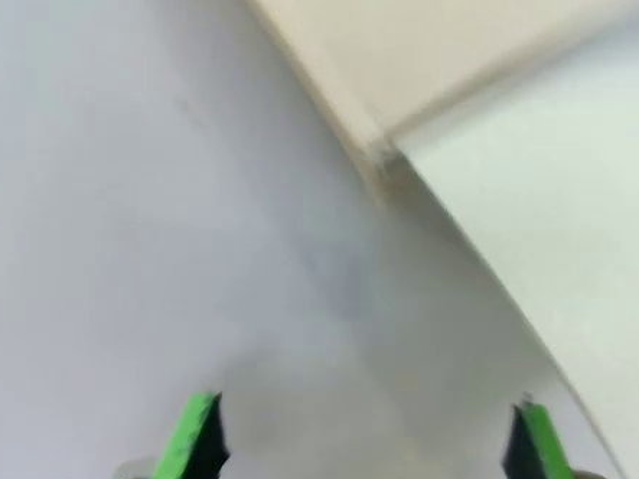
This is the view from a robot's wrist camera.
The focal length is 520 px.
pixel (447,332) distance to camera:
22.2 centimeters
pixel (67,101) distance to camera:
24.9 centimeters
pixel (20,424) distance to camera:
24.2 centimeters
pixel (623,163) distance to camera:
10.2 centimeters
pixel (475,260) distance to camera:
22.3 centimeters
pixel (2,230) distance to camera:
24.9 centimeters
